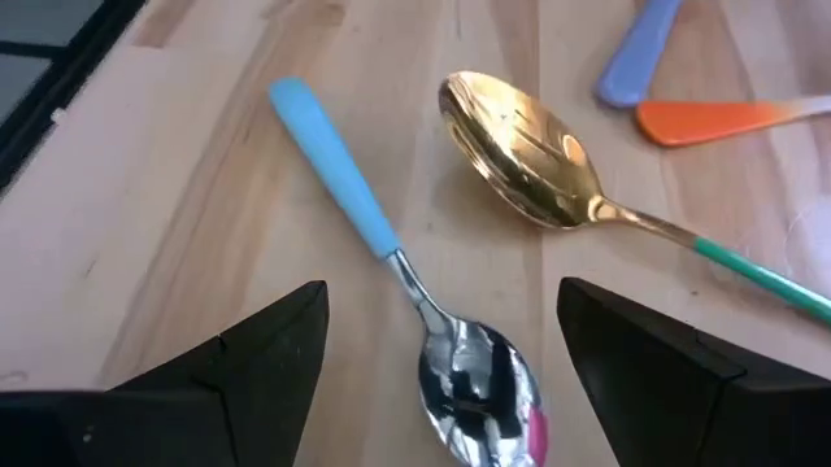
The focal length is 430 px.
### To end up at the green handle @ (766,278), should the blue-handled spoon @ (390,253) be nudged left or right?
Right

### With a forward move of 4.3 cm, do the fingertips end up beyond where they'd be level with the blue-handled spoon @ (390,253)? (Y/N)
Y

